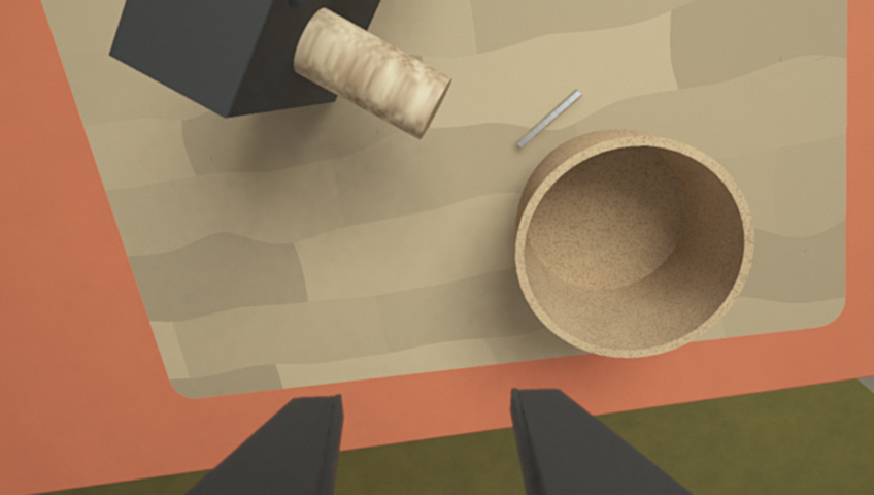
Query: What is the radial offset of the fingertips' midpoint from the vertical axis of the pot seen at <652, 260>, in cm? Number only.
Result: 8.4
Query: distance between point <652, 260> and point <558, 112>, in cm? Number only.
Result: 11.0
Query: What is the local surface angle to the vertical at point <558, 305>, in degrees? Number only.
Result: 2
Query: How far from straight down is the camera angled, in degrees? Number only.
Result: 17
